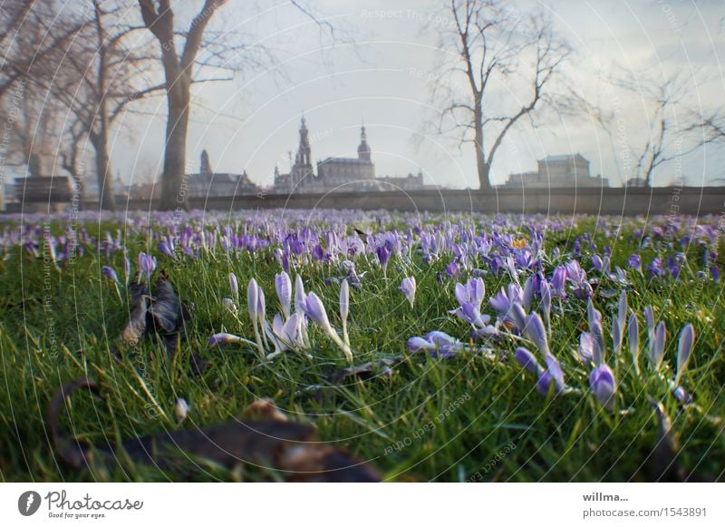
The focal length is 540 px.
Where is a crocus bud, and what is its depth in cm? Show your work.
Position in the image: (684, 349)
Opposite edges: (677, 384), (690, 324)
Apparent size = √((690 - 677)² + (384 - 324)²) = 61 px
Real size ≈ 5.8 cm
Distance from the camera = focal length × real size / apparent size = 540 × 5.8 / 61 = 51.3 cm
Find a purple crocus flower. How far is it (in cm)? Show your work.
Position in the image: (324, 322)
Opposite edges: (305, 297), (352, 360)
Apparent size = √((352 - 305)² + (360 - 297)²) = 79 px
Real size ≈ 8.5 cm
Distance from the camera = focal length × real size / apparent size = 540 × 8.5 / 79 = 58.1 cm
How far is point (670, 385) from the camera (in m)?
0.497
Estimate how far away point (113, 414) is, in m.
0.551
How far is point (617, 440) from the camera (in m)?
0.461
